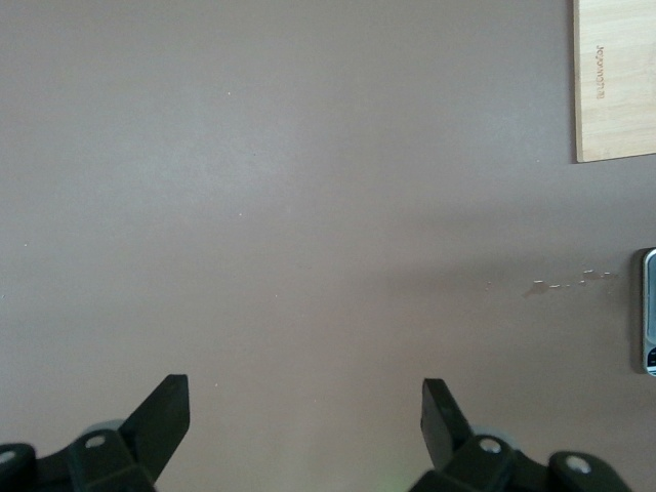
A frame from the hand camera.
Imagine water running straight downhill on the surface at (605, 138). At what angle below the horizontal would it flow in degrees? 3
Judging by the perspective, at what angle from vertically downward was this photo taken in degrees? 9
